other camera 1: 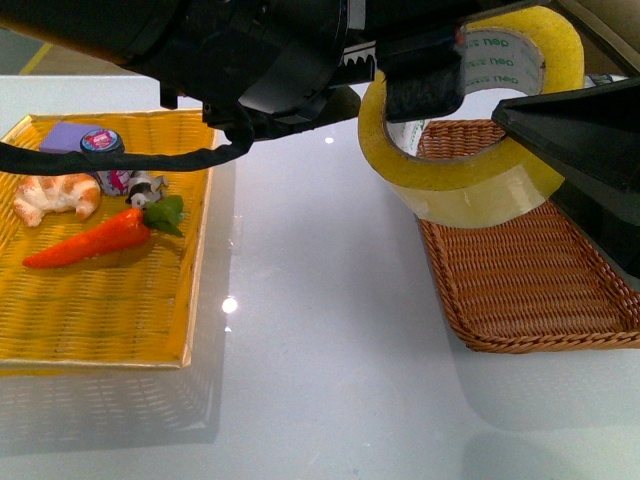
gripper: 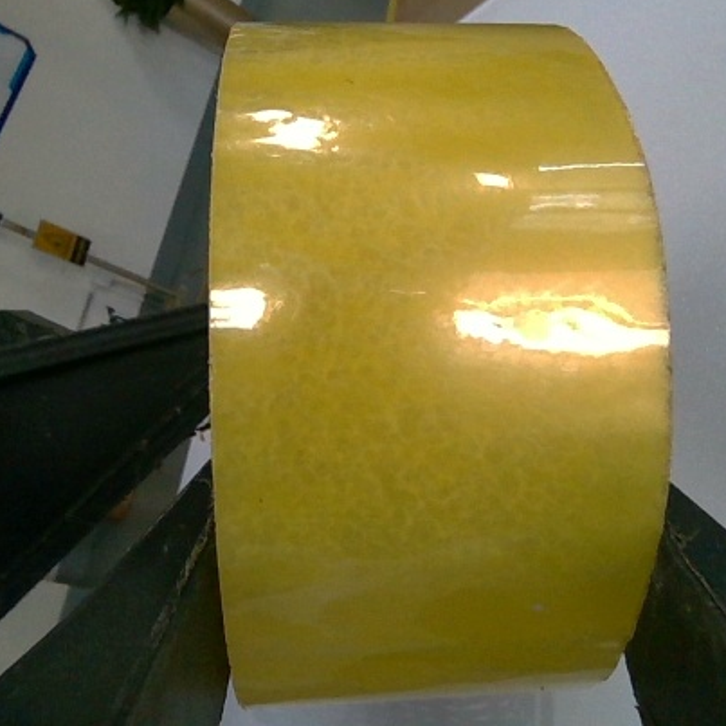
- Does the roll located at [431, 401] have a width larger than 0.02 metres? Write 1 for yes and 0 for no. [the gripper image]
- 1
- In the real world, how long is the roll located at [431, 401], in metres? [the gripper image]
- It comes to about 0.083 metres.
